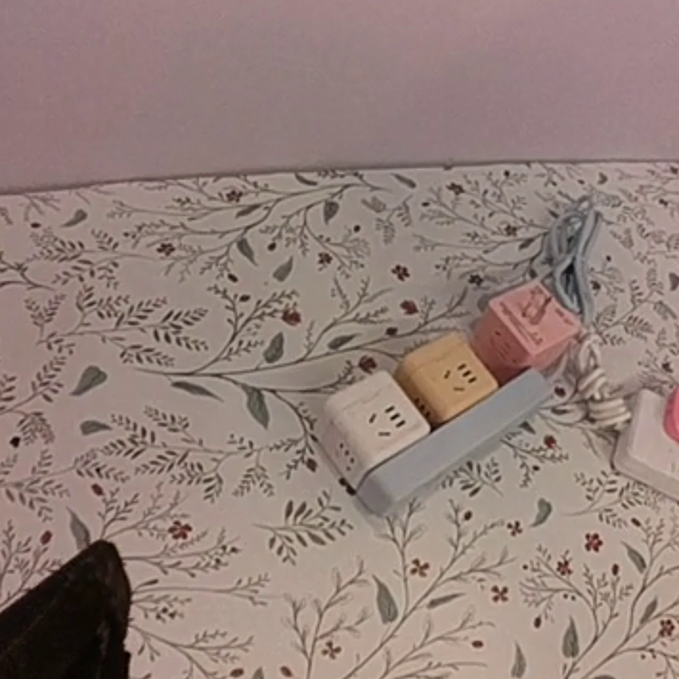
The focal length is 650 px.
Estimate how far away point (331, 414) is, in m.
0.43
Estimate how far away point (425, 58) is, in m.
0.60
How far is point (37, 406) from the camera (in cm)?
41.7
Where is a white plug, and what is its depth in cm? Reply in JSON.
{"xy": [372, 421], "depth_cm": 42.9}
